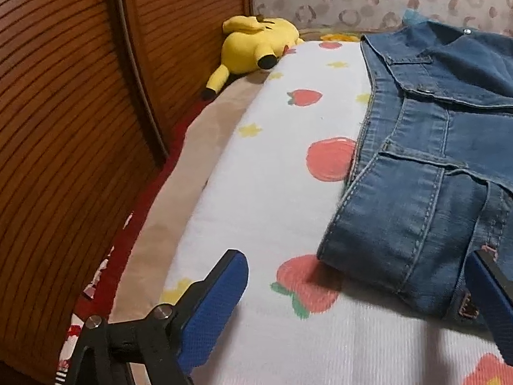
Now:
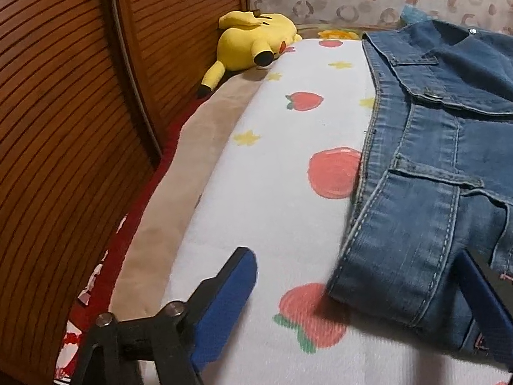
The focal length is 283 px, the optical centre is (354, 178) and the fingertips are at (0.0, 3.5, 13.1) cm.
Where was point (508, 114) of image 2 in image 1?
[497, 107]
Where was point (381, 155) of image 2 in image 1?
[374, 143]
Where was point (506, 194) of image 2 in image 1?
[489, 174]
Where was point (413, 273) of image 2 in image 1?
[396, 238]
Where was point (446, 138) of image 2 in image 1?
[436, 128]
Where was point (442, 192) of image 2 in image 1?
[427, 171]
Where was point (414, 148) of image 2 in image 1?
[405, 138]
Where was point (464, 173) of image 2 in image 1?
[451, 158]
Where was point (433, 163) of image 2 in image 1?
[421, 149]
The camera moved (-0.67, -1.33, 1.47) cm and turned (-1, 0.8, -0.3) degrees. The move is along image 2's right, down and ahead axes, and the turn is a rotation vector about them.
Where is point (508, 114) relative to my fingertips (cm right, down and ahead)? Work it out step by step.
In image 1: (497, 107)
Lens distortion: too large to triangulate
Estimated depth ≈ 23.0 cm
Right of the camera ≈ 14.3 cm
Down from the camera ≈ -5.9 cm
From the fingertips = (right, down, depth) - fingertips = (14.3, -5.9, 23.0) - (0.0, 3.5, 13.1) = (14.3, -9.4, 9.9) cm
Between the fingers? no
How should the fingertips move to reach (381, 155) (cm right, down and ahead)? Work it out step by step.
In image 1: (374, 143)
Lens distortion: small
With the camera's turn undone = (374, 143) rotated by (1, -0.8, 0.3) degrees = (370, 138)
Parallax in y = 138 - 155 = -17 px
Pixels from centre = 138 - 178 = -40 px
Depth = (focal length × move down - pixels from centre × move ahead) / parallax = (283 × (-1.33) - (-40) × 1.47) / (-17) = (-376.39 - (-58.8)) / (-17) = -317.59 / (-17) = 18.7 cm
Right of the camera = (x - centre x) × depth / focal length = (381 - 354) × 18.7 / 283 = 1.8 cm
Down from the camera = (y - centre y) × depth / focal length = (155 - 178) × 18.7 / 283 = -1.5 cm
From the fingertips = (right, down, depth) - fingertips = (1.8, -1.5, 18.7) - (0.0, 3.5, 13.1) = (1.8, -5.0, 5.6) cm
Between the fingers? no
